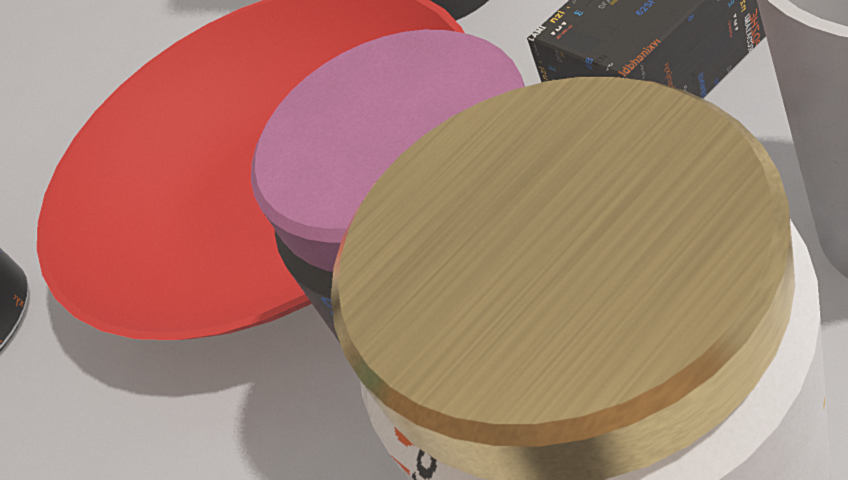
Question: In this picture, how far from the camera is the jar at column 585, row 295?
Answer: 13 cm

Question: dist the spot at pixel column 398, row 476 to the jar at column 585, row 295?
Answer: 18 cm

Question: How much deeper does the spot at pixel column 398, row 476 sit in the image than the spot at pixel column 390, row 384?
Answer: 16 cm

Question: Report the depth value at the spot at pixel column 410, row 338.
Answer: 13 cm

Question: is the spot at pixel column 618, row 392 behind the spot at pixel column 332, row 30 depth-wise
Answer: nope

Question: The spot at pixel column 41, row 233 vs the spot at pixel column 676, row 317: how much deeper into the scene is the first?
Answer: 25 cm

